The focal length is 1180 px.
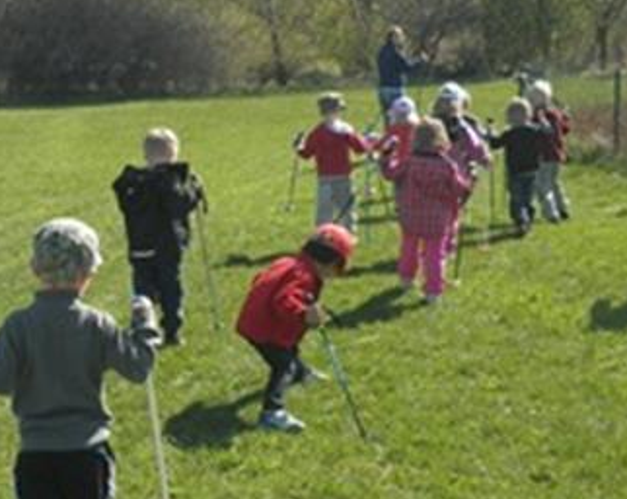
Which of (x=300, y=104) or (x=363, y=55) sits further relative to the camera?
(x=363, y=55)

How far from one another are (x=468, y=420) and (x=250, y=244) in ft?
22.6

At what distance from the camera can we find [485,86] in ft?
137

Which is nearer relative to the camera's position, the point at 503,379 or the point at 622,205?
the point at 503,379

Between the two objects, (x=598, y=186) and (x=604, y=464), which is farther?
(x=598, y=186)

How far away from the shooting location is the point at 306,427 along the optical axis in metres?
8.18

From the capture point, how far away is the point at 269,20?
5030 centimetres

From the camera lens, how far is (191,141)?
3009 cm

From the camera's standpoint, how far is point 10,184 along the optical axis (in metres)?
22.2

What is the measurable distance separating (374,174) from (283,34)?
32.5 m

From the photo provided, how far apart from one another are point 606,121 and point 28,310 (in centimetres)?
1837

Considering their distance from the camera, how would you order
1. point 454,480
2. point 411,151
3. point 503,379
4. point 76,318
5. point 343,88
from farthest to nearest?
point 343,88 > point 411,151 > point 503,379 > point 454,480 > point 76,318

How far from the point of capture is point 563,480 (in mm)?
7333

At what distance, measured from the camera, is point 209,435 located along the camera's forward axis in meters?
8.08

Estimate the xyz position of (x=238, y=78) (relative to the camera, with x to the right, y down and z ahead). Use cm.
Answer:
(-313, -711, 4935)

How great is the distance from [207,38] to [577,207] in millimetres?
33487

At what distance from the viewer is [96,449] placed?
5295mm

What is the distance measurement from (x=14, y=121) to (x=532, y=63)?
71.4 ft

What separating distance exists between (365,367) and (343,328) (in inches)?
49.7

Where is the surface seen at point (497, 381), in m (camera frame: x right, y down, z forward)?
(1.38, 1.00, 9.27)

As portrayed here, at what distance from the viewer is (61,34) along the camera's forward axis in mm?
47306

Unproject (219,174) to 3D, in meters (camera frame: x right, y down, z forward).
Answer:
(-1.83, -1.45, 22.91)

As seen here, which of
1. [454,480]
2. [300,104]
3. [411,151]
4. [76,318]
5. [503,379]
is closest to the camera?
[76,318]
